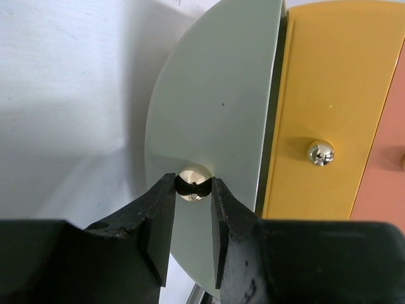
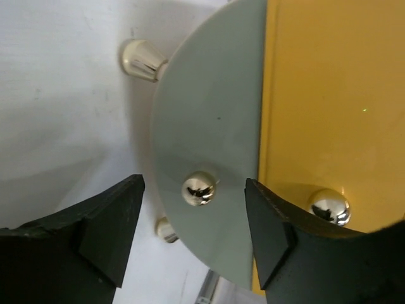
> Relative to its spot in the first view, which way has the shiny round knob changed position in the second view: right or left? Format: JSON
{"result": "left"}
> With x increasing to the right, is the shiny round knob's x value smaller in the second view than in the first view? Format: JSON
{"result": "yes"}
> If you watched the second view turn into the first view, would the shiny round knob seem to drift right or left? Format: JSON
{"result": "right"}
